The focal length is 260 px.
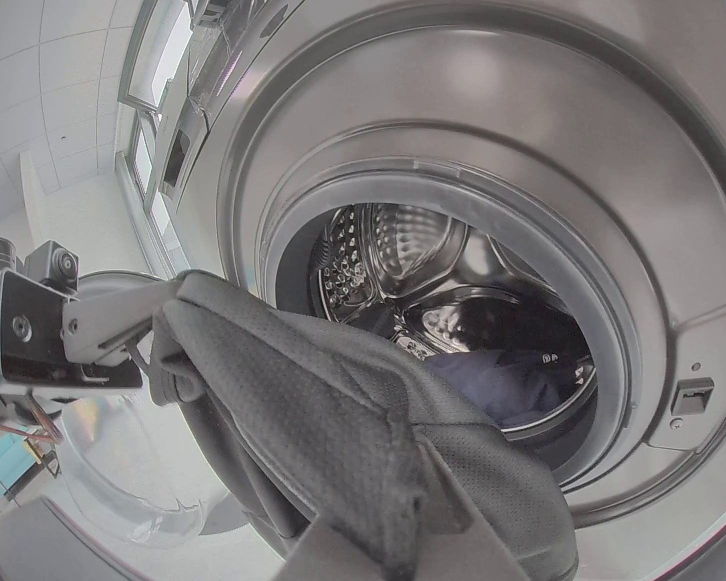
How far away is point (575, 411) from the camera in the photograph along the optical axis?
168mm

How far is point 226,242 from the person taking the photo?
261 mm

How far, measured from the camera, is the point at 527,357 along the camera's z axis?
13.76 inches

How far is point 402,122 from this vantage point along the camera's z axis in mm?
107

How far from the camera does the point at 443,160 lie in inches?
4.01

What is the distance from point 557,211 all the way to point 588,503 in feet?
0.758

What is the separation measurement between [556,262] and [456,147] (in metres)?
0.064

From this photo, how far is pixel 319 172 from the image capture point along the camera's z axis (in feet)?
0.482

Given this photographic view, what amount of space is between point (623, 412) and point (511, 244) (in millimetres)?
113

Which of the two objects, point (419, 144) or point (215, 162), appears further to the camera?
point (215, 162)

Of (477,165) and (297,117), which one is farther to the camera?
(297,117)

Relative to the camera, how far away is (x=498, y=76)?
0.072m

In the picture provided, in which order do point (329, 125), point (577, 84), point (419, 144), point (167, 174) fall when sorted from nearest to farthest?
point (577, 84) < point (419, 144) < point (329, 125) < point (167, 174)

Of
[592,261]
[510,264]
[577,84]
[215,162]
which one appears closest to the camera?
[577,84]

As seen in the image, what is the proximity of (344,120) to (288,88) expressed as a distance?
0.046 meters

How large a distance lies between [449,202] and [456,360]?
333 millimetres

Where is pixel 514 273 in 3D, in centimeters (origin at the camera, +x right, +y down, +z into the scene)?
(23.1, -2.8, 35.9)

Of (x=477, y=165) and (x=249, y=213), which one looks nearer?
(x=477, y=165)

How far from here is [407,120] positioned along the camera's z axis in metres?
0.104

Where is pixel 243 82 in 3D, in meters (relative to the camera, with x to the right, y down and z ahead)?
(-0.083, -0.137, 0.139)

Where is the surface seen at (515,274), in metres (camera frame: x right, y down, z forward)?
(0.233, -0.026, 0.359)

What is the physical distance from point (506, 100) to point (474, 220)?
0.165ft

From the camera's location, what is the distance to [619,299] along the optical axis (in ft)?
0.251
